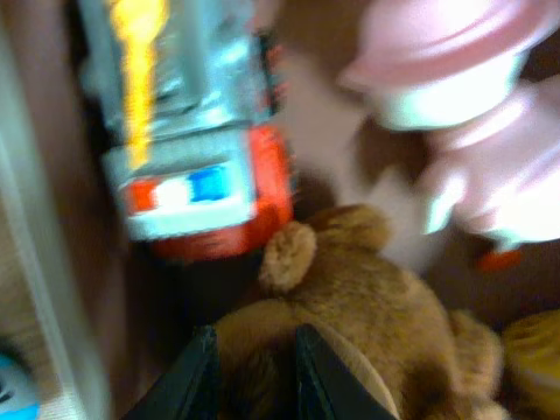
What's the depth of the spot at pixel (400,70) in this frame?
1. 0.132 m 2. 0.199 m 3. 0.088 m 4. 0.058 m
1
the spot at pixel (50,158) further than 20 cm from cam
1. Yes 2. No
2
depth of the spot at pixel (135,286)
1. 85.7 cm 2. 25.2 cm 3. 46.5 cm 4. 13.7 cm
4
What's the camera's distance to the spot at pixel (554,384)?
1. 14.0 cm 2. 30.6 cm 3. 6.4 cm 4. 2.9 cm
1
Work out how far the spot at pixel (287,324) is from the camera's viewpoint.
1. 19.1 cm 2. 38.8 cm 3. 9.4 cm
3
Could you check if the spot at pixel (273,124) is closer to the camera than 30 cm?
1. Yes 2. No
1
